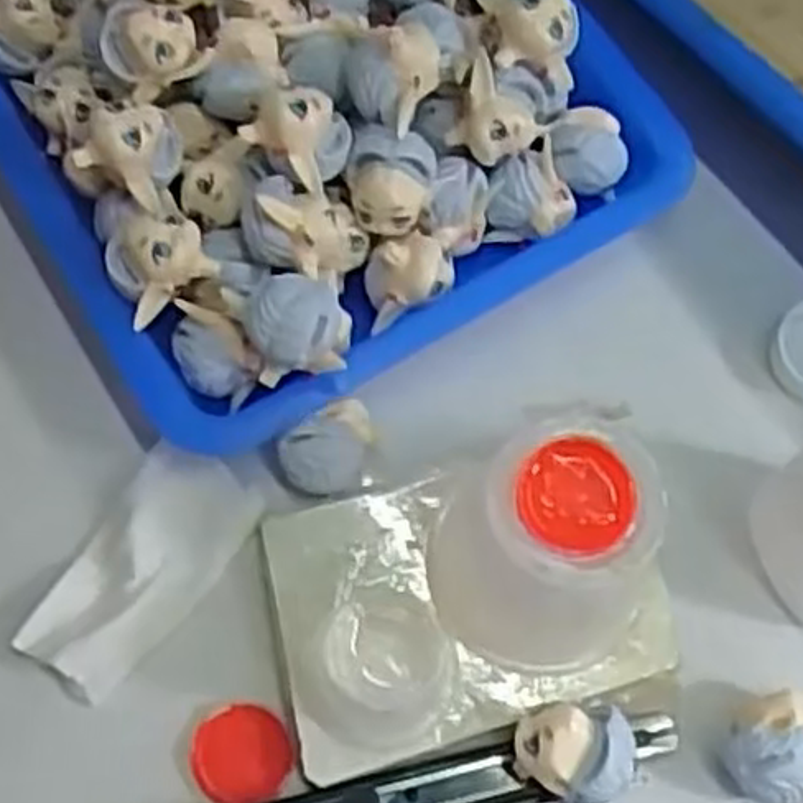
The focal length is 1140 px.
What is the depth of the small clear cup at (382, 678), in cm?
27.4
